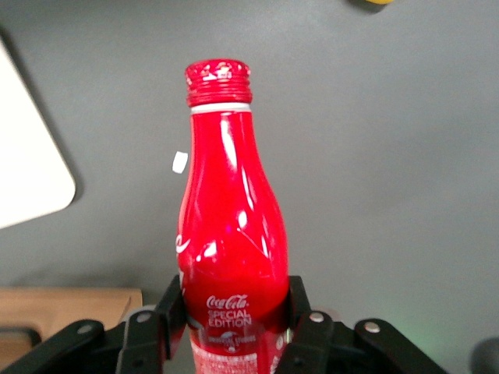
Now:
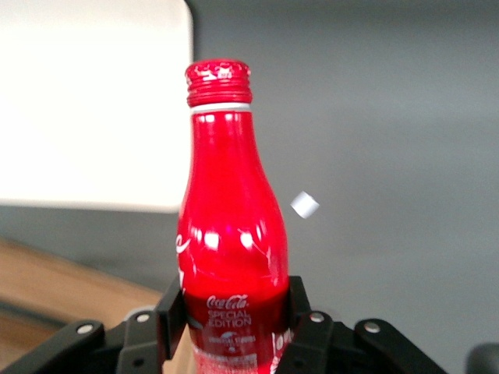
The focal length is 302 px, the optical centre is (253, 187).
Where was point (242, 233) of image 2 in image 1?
moved
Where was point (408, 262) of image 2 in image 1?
[299, 179]
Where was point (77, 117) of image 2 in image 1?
out of view
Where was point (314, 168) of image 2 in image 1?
[169, 125]
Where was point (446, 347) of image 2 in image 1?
[379, 248]
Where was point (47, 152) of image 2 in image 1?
out of view
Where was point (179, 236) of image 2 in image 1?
moved
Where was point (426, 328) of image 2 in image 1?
[350, 236]
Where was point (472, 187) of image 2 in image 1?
[320, 89]
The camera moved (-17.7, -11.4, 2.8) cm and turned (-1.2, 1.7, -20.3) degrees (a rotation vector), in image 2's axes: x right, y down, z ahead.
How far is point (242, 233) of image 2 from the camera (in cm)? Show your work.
Match in image 1: it moved, so can't triangulate
Estimated depth ≈ 11.7 cm
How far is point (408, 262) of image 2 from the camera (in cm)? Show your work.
Match in image 1: (299, 179)
Lens distortion: small
Without the rotation = (299, 179) rotated by (1.2, -1.7, 20.3) degrees = (291, 188)
Parallax in x = 291 - 408 = -117 px
Pixels from centre = 291 - 253 = 38 px
Depth = (focal length * move right - pixels from centre * move ahead) / parallax = (302 * (-17.7) - 38 * 2.8) / (-117) = (-5345.4 - 106.4) / (-117) = -5451.8 / (-117) = 46.6 cm
